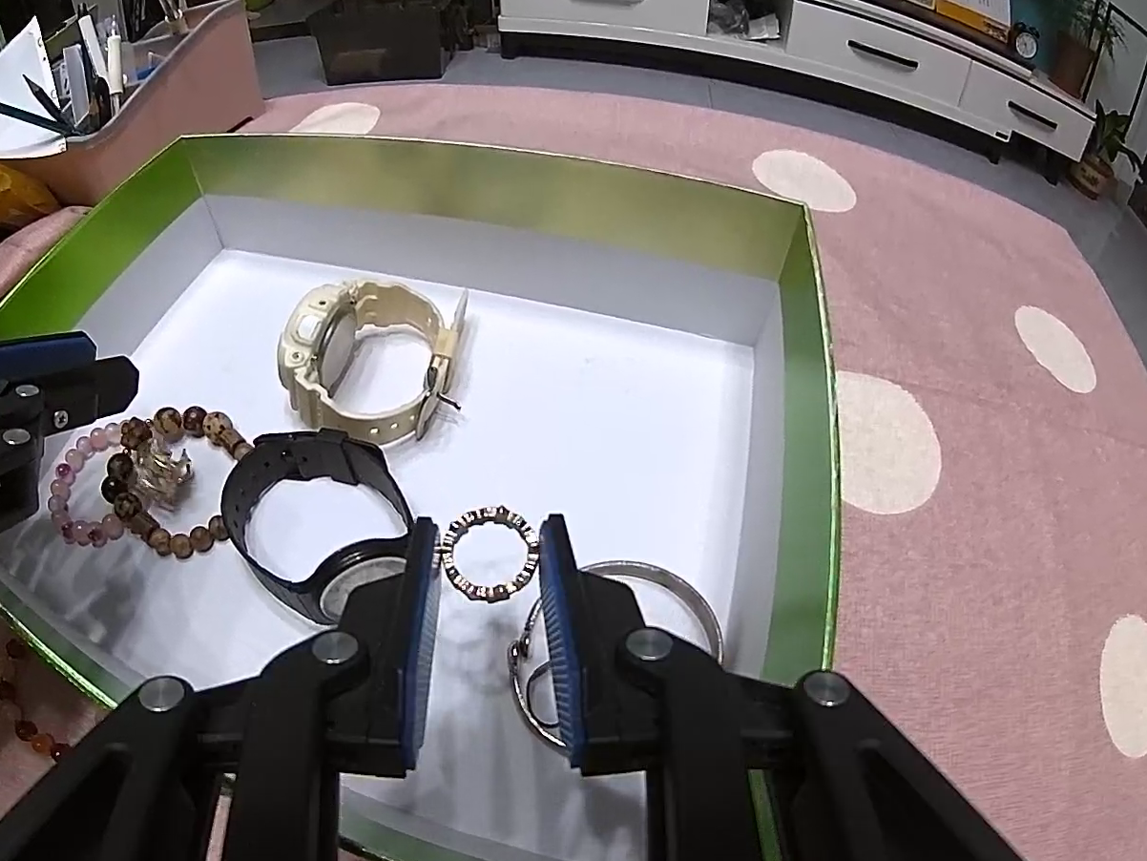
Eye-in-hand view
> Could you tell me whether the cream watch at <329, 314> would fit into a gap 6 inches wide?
Yes
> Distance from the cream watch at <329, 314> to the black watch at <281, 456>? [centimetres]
5.2 centimetres
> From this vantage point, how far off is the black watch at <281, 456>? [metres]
0.193 metres
